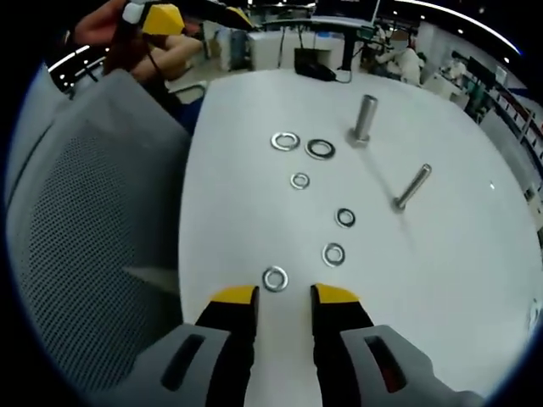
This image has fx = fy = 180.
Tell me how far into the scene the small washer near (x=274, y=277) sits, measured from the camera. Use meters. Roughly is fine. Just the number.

0.13

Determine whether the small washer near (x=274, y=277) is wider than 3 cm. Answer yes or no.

no

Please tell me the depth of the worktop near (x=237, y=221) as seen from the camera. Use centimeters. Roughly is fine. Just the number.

16

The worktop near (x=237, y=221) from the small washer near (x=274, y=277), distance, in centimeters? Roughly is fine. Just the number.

6

